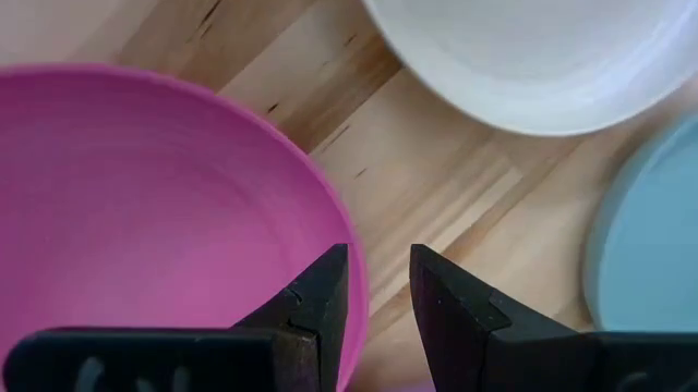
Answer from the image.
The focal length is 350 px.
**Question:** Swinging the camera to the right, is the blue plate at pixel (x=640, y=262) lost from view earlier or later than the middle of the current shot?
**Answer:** Later.

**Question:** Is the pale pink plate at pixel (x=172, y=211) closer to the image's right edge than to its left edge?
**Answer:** No.

